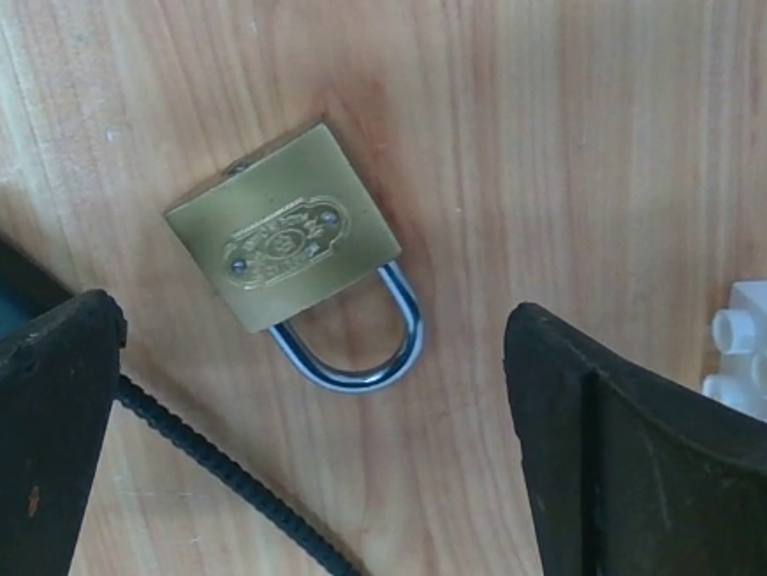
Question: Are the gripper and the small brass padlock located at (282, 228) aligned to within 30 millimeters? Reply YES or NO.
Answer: YES

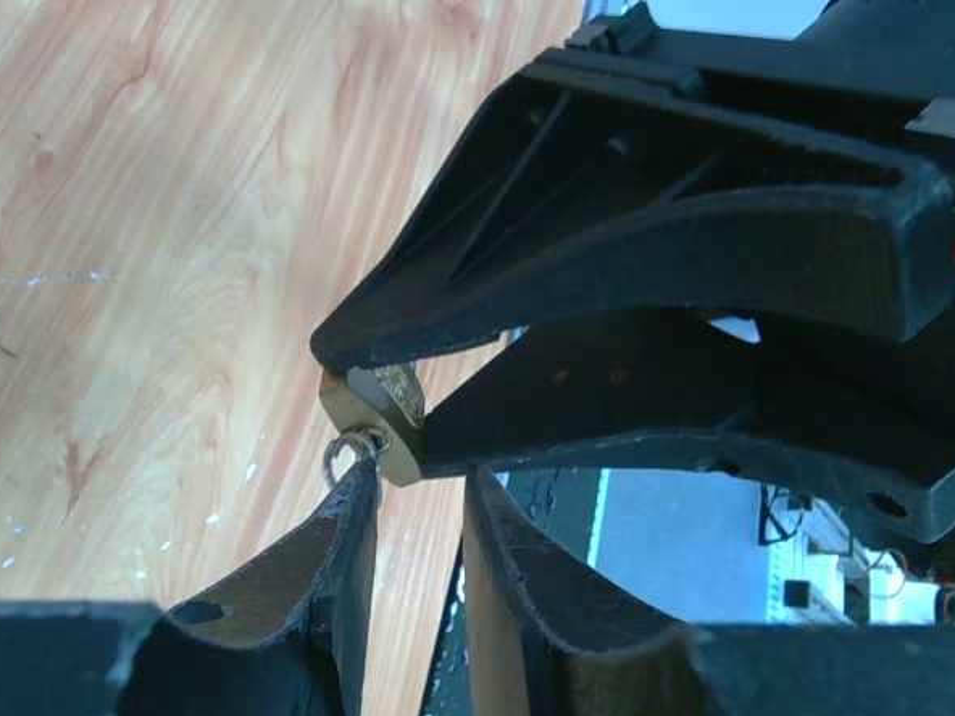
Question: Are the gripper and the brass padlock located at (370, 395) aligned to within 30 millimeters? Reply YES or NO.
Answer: YES

